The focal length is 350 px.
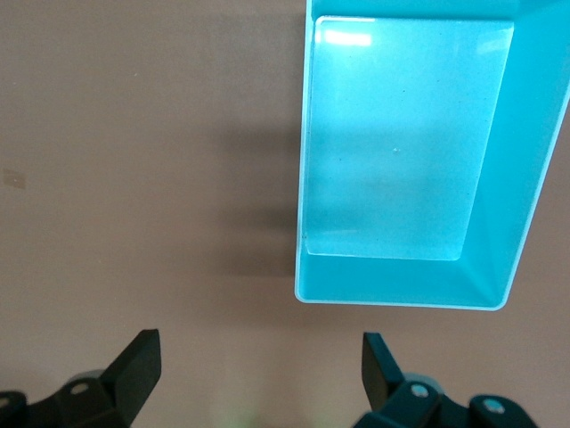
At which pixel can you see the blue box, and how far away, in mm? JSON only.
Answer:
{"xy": [410, 152], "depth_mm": 429}

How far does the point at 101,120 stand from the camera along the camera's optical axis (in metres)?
0.430

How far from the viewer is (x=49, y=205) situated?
47.3 cm

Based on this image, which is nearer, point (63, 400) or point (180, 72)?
point (63, 400)

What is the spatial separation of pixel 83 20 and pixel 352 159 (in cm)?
35.3

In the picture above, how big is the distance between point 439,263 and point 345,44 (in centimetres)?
30.8

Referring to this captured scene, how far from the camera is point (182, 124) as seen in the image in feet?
1.404

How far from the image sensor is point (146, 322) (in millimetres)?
536

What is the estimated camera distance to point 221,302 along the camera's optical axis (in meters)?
0.517

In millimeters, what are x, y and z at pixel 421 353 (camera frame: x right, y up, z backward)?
(211, -216, -537)

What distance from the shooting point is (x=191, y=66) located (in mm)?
404

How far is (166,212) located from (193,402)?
1.147 ft

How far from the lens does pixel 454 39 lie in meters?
0.383

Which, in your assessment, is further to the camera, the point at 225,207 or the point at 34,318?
the point at 34,318

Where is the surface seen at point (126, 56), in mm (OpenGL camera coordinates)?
(-190, 187, -403)

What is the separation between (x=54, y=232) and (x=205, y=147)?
0.846 feet

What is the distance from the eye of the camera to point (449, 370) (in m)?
0.547

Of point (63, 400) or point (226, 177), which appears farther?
point (226, 177)
